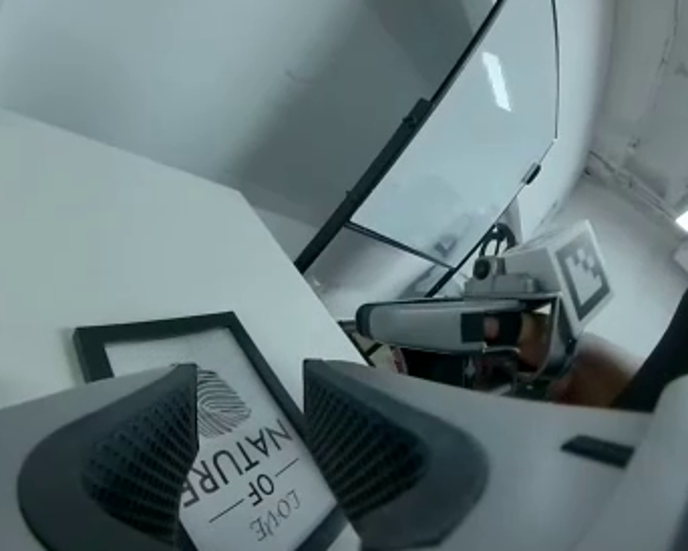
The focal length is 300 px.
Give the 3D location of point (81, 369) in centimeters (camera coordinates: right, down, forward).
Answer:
(-15.6, 6.8, 14.3)

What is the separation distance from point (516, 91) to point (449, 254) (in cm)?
74.3

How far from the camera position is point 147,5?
1.076 ft

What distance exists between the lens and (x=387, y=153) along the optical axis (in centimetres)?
63.1

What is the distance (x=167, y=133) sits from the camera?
541 millimetres

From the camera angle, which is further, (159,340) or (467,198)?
(467,198)

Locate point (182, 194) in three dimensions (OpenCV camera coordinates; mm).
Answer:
(-245, -122, 407)

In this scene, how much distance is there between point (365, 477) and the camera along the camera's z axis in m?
0.077

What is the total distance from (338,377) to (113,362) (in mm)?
157

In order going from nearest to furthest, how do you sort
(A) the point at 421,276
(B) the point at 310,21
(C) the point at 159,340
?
(C) the point at 159,340
(B) the point at 310,21
(A) the point at 421,276

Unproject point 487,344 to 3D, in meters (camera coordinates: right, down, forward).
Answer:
(0.096, 0.047, 0.207)

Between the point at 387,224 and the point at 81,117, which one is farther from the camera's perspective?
the point at 387,224

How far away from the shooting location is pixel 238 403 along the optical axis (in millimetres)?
219

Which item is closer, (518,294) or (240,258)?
(518,294)

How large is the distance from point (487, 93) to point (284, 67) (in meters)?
0.531

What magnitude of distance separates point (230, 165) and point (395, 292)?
1.689 metres

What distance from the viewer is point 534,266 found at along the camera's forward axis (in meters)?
0.221

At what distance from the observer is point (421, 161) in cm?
72.1

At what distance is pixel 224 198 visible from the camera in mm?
513

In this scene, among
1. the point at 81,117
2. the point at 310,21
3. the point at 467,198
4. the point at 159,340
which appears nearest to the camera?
the point at 159,340

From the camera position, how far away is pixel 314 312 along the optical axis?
436 mm

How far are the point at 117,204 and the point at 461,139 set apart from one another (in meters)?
0.816

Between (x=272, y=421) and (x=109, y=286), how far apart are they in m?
0.172
